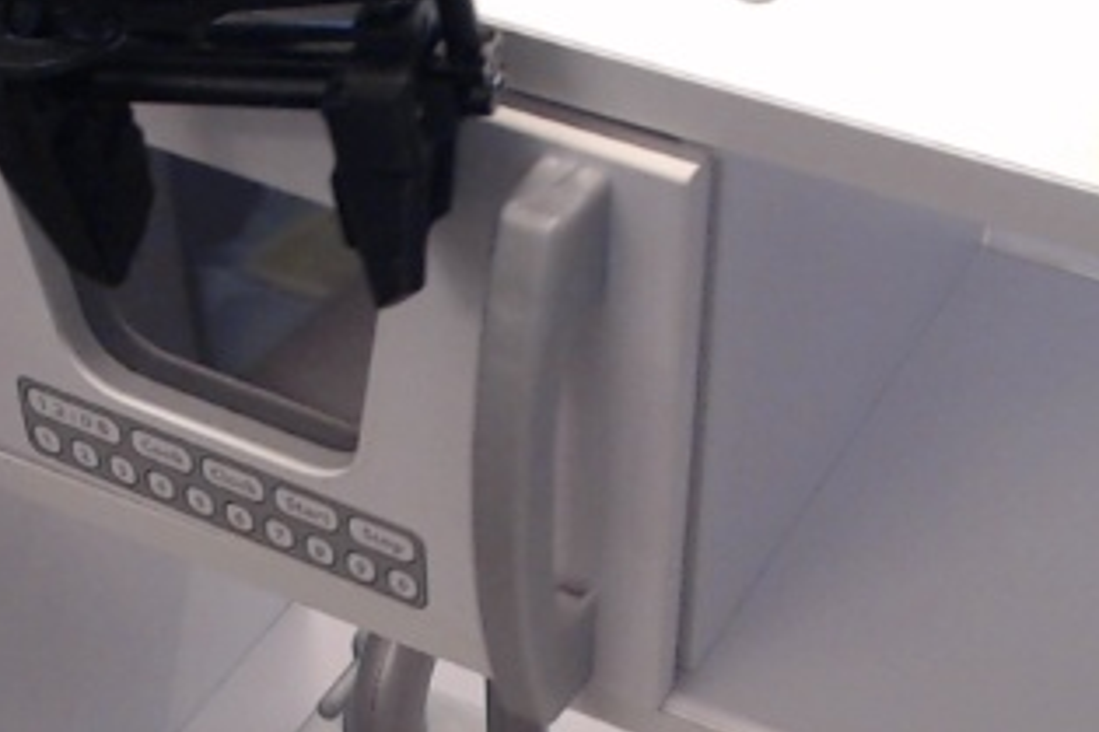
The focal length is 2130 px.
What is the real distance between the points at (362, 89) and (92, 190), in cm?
6.7
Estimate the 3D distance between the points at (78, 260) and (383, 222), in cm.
6.4
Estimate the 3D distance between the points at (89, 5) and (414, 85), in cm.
5.3
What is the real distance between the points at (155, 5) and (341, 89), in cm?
3.2
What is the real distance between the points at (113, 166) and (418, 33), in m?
0.076
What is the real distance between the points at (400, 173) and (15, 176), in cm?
7.2
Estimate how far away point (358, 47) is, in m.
0.342
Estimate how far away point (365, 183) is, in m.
0.356
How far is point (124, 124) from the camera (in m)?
0.393
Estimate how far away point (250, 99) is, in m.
0.358
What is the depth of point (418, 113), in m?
0.346
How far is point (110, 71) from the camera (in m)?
0.360
